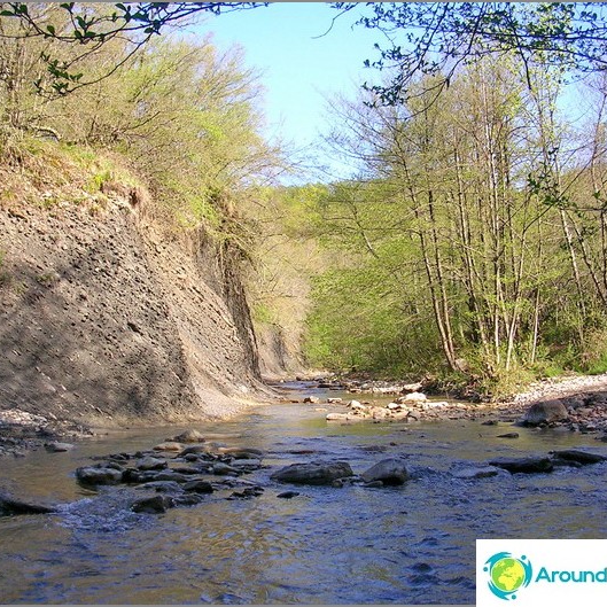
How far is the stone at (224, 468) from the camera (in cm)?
751.6
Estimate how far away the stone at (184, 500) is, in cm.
600.8
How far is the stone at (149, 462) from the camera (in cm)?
754.5
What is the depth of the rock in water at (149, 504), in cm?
566.4
